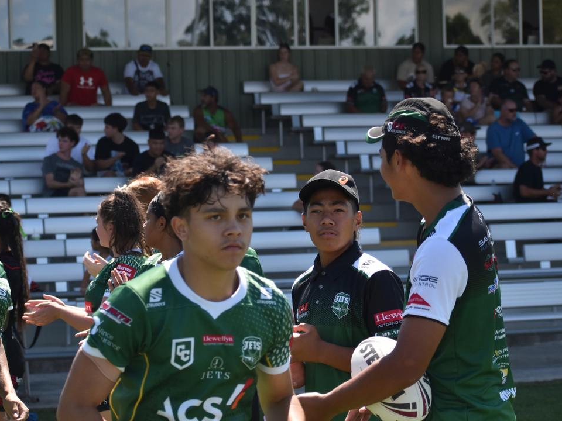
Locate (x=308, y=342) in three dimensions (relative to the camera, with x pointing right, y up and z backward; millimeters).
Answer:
(107, -509, -3122)

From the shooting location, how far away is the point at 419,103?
281 centimetres

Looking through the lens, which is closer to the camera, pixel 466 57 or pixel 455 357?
pixel 455 357

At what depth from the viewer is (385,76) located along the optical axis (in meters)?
15.9

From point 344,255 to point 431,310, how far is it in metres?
0.83

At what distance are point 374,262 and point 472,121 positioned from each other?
36.4 feet

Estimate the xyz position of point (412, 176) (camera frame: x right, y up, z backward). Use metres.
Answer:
(0.45, 0.12, -2.81)

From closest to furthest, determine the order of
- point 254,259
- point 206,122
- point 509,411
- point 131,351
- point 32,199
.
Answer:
1. point 131,351
2. point 509,411
3. point 254,259
4. point 32,199
5. point 206,122

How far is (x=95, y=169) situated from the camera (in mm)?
11399

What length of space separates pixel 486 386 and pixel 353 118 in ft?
36.3

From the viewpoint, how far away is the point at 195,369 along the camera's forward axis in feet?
7.86

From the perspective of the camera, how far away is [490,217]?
10.9 m

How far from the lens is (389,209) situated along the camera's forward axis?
41.7ft

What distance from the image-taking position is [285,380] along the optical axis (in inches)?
104

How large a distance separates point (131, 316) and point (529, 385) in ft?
20.6

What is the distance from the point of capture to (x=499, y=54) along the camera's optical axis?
50.7 feet

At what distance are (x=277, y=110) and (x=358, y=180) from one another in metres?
2.07

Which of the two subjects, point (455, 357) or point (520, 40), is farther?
point (520, 40)

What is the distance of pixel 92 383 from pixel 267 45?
45.4ft

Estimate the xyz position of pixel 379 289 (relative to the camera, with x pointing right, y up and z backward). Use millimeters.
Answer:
(385, -310, -3167)

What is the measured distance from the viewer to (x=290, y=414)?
2599mm

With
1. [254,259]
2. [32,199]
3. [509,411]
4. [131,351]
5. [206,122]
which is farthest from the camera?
[206,122]

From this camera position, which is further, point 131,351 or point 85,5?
point 85,5
